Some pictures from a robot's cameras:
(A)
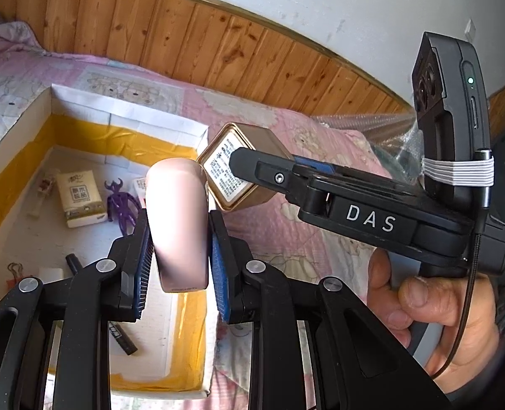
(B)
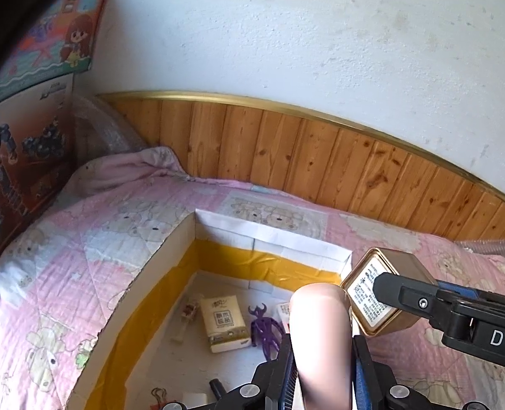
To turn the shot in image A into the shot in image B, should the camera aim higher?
Yes.

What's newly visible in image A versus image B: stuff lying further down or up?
Down.

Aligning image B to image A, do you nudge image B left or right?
Left.

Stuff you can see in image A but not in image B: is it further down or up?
Down.

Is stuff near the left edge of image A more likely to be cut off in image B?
No.

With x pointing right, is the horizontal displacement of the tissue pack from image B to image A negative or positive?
Negative.

